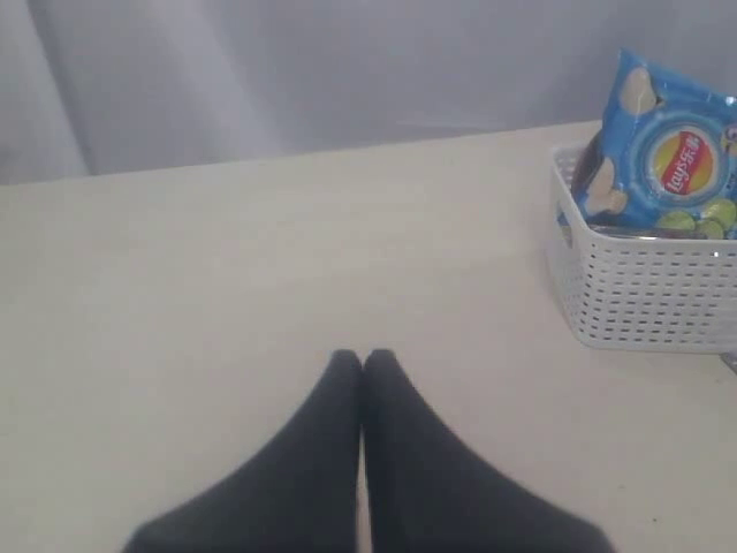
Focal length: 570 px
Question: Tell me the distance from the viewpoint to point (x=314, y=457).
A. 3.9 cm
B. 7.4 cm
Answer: B

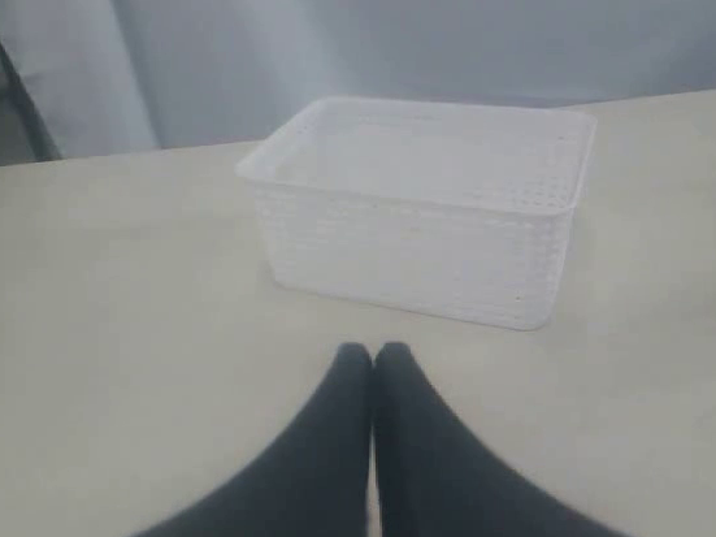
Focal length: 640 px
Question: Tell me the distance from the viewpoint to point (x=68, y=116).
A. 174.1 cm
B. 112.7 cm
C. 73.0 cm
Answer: C

